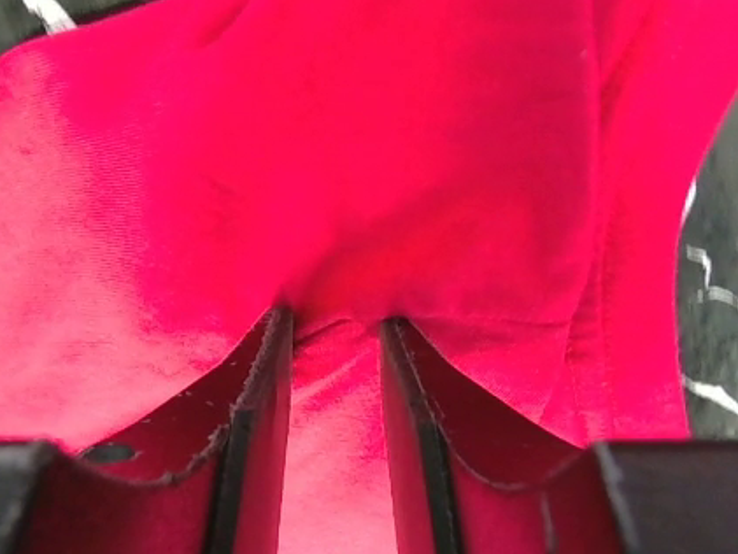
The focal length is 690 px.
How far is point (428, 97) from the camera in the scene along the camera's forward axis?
120mm

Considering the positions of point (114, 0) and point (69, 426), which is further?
point (69, 426)

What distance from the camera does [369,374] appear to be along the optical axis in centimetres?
15.2

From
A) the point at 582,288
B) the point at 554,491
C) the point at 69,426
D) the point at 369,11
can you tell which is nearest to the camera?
the point at 554,491

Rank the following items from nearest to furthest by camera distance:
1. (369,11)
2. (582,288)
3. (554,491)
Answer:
(554,491)
(369,11)
(582,288)

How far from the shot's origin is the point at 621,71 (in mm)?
117

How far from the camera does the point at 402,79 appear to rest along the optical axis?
0.389 ft

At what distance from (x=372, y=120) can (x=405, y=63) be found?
0.45 inches

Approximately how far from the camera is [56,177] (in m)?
0.131

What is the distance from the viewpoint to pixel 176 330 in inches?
5.80

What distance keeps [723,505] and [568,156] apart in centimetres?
9.6

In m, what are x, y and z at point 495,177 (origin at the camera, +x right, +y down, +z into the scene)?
(0.023, -0.018, 0.125)

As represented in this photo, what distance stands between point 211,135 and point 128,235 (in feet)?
0.095

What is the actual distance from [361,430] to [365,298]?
1.46 inches

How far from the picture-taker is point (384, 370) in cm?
13.7

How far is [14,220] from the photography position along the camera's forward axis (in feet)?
0.453

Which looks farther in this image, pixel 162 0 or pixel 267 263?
pixel 267 263

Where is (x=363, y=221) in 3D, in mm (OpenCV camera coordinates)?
(-1, -11, 131)

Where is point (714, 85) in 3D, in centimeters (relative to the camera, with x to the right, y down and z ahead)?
(6.0, -3.3, 11.9)

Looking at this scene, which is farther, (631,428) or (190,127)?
(631,428)

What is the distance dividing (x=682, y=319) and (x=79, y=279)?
129 mm

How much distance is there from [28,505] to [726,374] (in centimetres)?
15.6

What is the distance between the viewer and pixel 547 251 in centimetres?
13.0
